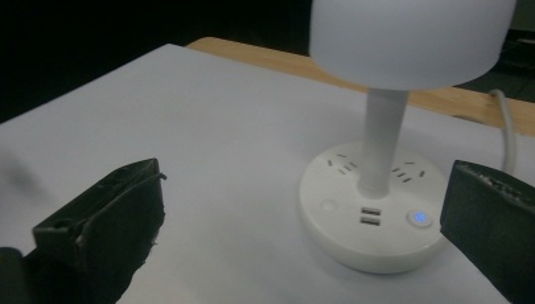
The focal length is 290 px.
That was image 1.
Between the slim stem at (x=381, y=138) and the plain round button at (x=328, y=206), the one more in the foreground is the slim stem.
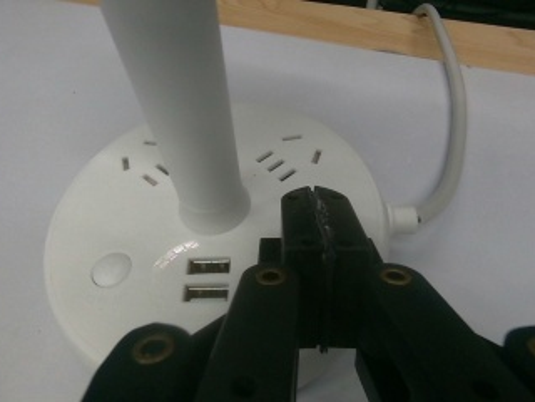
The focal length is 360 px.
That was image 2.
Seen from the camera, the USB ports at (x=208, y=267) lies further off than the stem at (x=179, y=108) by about 2.8 centimetres.
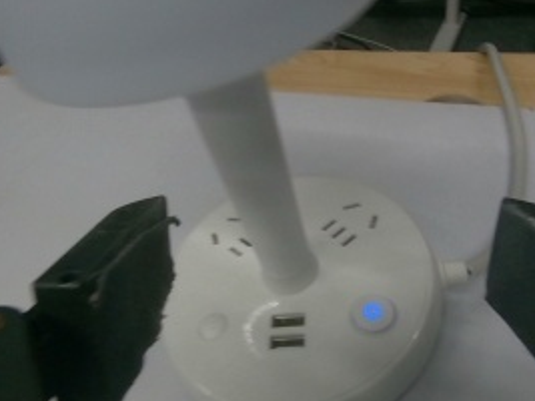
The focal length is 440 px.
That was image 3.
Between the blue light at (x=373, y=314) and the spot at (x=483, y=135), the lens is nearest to the blue light at (x=373, y=314).
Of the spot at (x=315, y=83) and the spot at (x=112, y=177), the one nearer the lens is the spot at (x=112, y=177).
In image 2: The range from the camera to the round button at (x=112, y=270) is 11.4 centimetres.
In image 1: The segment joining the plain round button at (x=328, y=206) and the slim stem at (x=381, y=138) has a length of 6.8 centimetres.
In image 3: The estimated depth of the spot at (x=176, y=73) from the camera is 7.5 centimetres.
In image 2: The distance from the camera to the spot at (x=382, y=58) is 23.2 centimetres.
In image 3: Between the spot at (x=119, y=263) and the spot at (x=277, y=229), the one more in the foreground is the spot at (x=119, y=263).
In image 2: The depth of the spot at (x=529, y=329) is 5.9 centimetres.
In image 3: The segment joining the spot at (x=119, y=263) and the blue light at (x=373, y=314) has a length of 11.3 centimetres.
